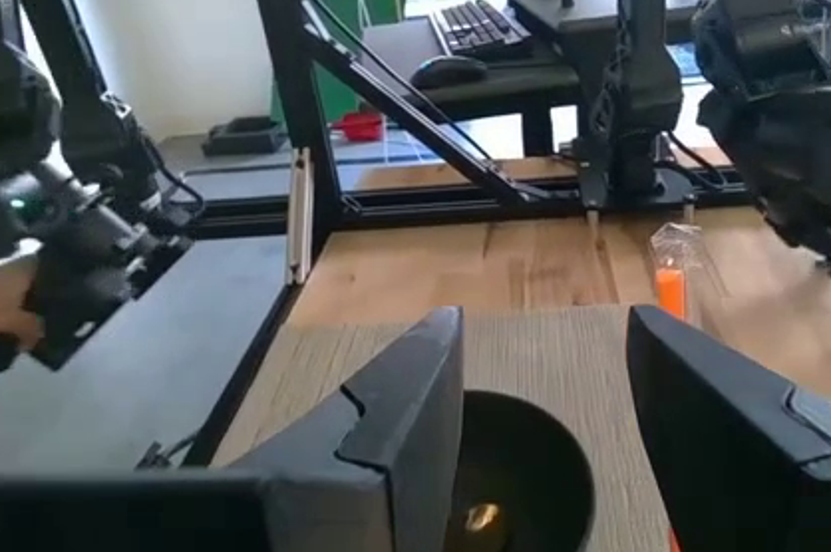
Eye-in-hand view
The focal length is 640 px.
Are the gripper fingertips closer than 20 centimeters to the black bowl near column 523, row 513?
No
